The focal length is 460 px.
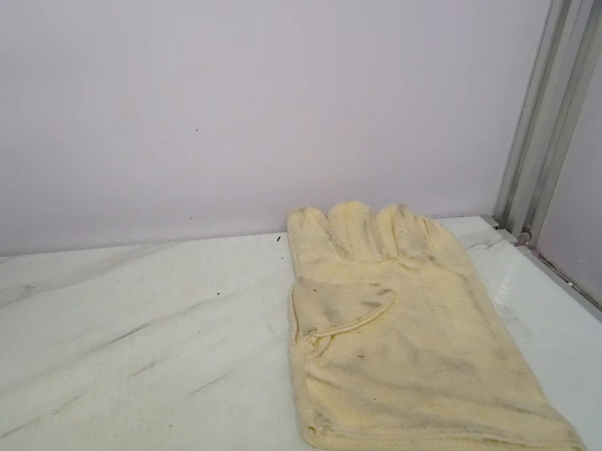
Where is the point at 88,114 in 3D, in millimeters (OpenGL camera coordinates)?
(-178, 86, -367)

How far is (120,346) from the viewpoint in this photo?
279mm

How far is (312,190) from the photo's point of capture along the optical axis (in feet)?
1.459

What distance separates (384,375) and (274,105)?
0.767 ft

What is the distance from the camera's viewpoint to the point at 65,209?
39.3cm

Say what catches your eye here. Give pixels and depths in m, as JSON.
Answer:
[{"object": "yellow glove", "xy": [408, 341], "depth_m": 0.293}]

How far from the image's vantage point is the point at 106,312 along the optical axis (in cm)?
30.7

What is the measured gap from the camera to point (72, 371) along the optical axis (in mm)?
257

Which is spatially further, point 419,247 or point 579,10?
point 579,10

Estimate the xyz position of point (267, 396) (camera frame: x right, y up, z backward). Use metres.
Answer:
(-0.020, -0.091, -0.254)

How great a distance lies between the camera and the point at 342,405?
0.241 metres

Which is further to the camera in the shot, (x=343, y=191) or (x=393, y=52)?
(x=343, y=191)

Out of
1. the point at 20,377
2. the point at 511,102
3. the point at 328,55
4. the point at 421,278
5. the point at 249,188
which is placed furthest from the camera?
the point at 511,102

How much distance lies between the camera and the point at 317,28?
388 millimetres

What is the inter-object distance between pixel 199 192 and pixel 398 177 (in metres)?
0.187

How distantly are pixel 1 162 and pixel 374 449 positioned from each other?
360 mm

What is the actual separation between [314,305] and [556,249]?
270 millimetres

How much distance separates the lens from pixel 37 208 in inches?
15.19
